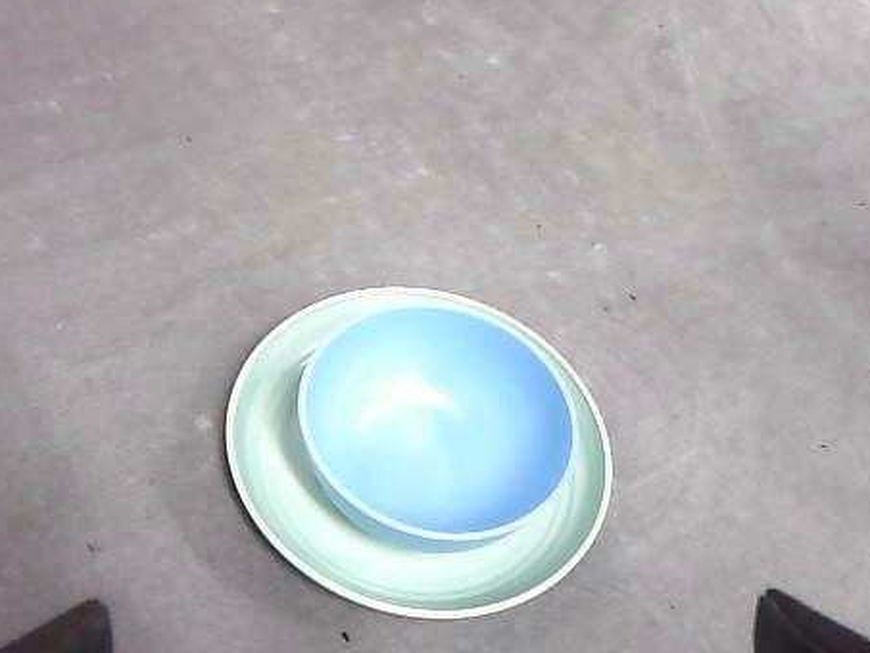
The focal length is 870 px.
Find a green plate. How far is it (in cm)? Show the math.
Pixel: (386, 577)
Edge pixels: (243, 365), (592, 540)
Apparent span = √((592 − 243)² + (540 − 365)²) = 390 px
Physical span ≈ 19.8 cm
Depth = focal length × physical span / apparent span = 870 × 19.8 / 390 = 44.2 cm
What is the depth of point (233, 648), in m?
0.389
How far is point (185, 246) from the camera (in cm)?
52.0
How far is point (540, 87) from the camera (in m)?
0.689
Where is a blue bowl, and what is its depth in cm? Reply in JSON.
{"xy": [433, 413], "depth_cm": 47.5}
